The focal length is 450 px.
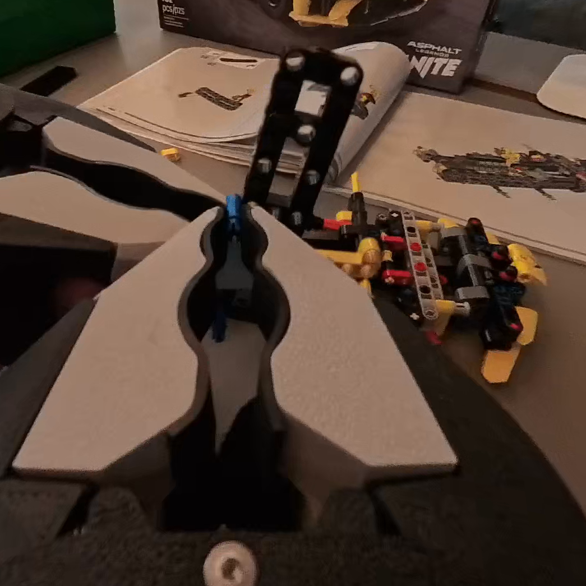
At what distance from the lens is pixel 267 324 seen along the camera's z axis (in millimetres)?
110

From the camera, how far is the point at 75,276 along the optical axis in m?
0.132

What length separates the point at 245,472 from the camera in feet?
0.644

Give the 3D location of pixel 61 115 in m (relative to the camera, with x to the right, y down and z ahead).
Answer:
(-0.090, -0.069, 0.160)

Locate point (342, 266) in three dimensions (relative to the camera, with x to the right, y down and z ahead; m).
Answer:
(0.019, -0.012, 0.190)

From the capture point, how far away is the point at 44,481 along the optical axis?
61 millimetres

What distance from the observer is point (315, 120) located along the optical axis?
0.441 ft

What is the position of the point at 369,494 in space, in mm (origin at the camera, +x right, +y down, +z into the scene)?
(10, 27, 66)

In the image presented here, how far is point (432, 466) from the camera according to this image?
69mm

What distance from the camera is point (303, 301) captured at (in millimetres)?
96

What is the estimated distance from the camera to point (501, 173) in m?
0.364

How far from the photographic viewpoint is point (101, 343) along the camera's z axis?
0.081 meters
